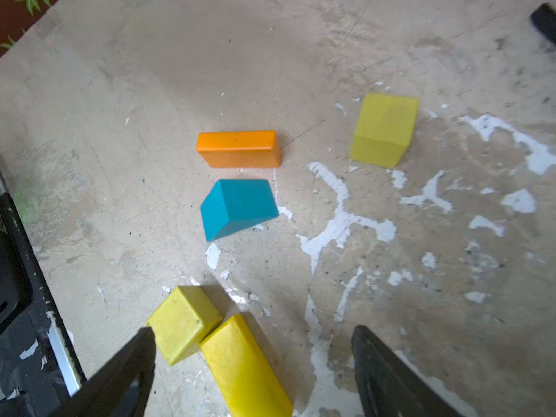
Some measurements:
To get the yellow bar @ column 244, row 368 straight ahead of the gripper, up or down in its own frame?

To aim directly at the yellow bar @ column 244, row 368, the end effector must shift, in its own frame, down.

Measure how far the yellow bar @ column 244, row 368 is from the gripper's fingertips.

From the fingertips, the distance to the yellow bar @ column 244, row 368 comes to 0.053 m.

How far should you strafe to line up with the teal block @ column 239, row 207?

The left/right displacement of the teal block @ column 239, row 207 relative to the tool tip is 0.007 m left.

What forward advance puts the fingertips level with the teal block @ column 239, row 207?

The axial distance from the jaws to the teal block @ column 239, row 207 is 0.077 m.

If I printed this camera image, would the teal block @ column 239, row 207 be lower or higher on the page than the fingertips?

In the camera image, the teal block @ column 239, row 207 appears higher than the fingertips.

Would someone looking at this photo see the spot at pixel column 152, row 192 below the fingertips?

No.

